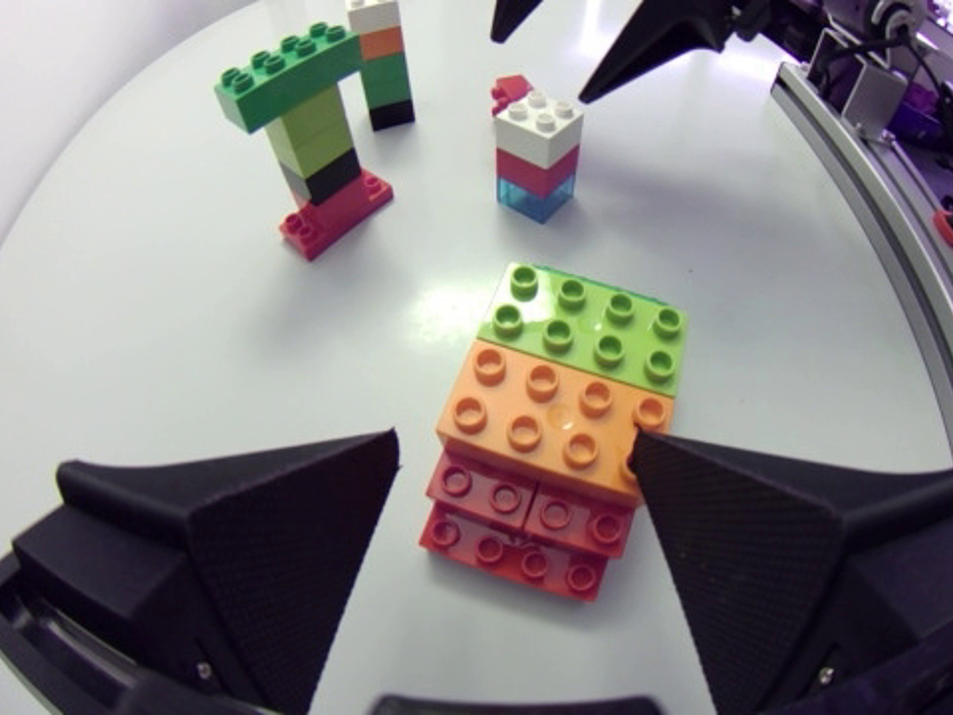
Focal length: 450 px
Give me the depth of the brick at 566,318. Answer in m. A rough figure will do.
Its depth is about 0.14 m.
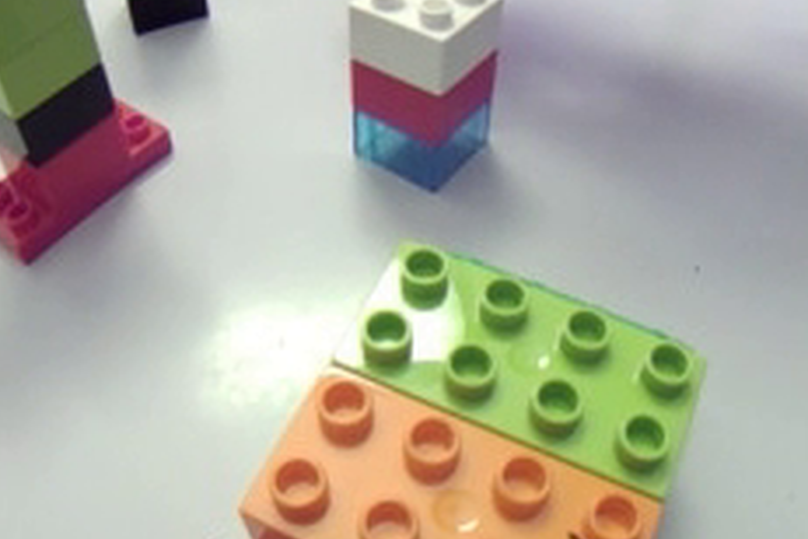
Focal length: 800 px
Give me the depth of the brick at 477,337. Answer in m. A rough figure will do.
Its depth is about 0.14 m.
